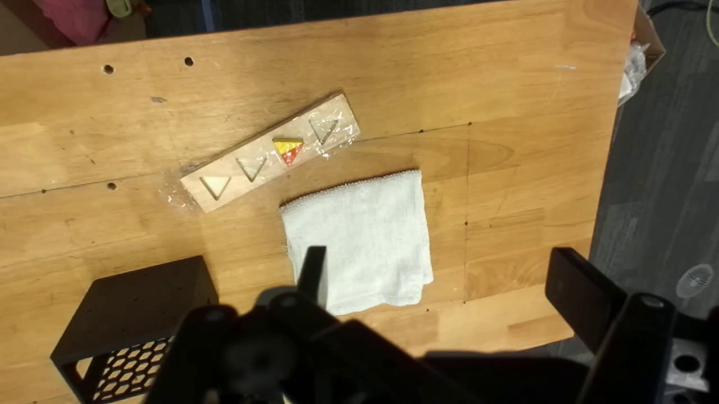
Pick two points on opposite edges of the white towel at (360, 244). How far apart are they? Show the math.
Real span ~ 20.1 cm
Edges: (289, 255), (428, 234)
Apparent span = sqrt((428 - 289)**2 + (255 - 234)**2) = 141 px
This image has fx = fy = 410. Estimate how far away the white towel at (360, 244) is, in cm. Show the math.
Distance = focal length * real span / apparent span = 410 * 20.1 / 141 = 58.4 cm
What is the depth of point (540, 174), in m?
0.61
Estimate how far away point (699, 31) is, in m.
1.53
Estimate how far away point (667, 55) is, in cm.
154.1
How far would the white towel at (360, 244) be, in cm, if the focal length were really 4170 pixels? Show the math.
Distance = focal length * real span / apparent span = 4170 * 20.1 / 141 = 594.4 cm
